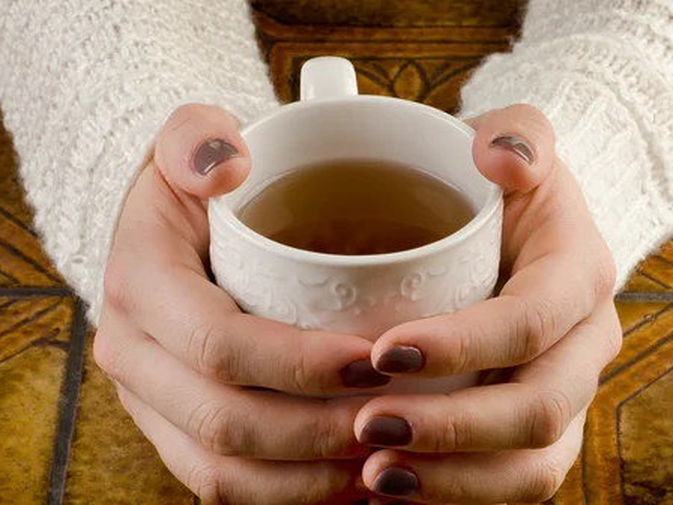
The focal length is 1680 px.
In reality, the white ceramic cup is 8.3cm wide.
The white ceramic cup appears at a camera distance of 46.8cm.
